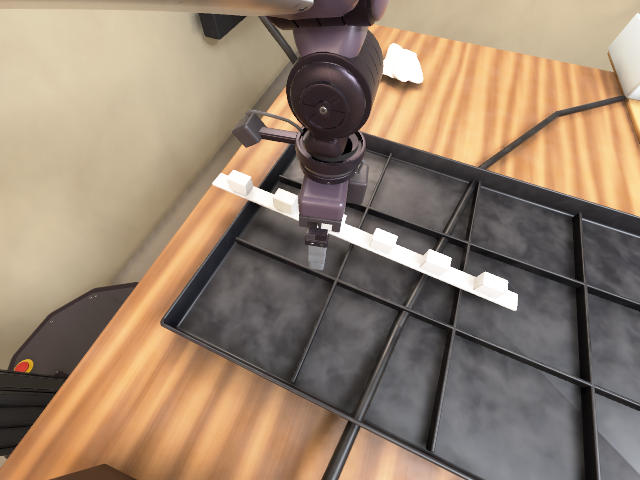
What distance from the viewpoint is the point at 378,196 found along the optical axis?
0.54m

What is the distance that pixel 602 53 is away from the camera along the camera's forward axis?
1.77m

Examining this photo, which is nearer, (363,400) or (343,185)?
(343,185)

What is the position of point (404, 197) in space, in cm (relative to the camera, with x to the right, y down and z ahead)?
(16.3, -8.2, 53.5)

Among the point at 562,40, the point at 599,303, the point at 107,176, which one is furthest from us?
the point at 562,40

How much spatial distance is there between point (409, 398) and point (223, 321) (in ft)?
0.90

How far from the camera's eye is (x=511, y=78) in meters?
0.78

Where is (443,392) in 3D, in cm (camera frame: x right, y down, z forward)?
(15.6, 19.3, 35.1)

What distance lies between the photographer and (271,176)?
0.51m

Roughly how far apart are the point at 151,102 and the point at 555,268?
138.4 centimetres

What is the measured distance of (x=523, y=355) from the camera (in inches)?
14.87

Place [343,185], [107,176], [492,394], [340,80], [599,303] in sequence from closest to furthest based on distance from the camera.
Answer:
[340,80]
[343,185]
[492,394]
[599,303]
[107,176]

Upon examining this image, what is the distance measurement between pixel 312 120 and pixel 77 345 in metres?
1.03

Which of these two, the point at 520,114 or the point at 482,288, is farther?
the point at 520,114

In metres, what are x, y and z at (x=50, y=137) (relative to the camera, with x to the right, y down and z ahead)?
(-0.798, -0.304, 0.823)

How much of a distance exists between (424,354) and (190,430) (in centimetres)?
31.9

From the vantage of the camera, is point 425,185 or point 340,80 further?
point 425,185

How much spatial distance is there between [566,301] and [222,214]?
1.935 ft

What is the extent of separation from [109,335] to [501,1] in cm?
255.4

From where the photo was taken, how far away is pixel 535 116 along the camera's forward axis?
690 millimetres

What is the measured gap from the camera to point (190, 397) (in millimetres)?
360

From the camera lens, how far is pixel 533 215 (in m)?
0.52

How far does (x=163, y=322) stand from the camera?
0.36 m
